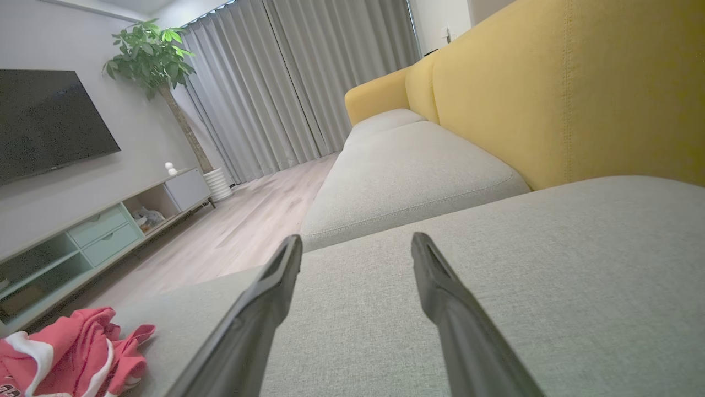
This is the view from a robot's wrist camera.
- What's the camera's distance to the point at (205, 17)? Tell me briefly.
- The distance from the camera to the point at (205, 17) is 3074 millimetres.
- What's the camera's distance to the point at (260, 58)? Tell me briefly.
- The distance from the camera to the point at (260, 58) is 3214 millimetres.
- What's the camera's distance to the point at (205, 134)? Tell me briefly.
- The distance from the camera to the point at (205, 134) is 3561 millimetres.
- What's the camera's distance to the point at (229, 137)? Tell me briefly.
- The distance from the camera to the point at (229, 137) is 3610 millimetres.
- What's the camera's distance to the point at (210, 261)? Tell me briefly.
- The distance from the camera to the point at (210, 261) is 1615 millimetres.
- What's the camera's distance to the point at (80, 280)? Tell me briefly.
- The distance from the camera to the point at (80, 280) is 1628 millimetres.
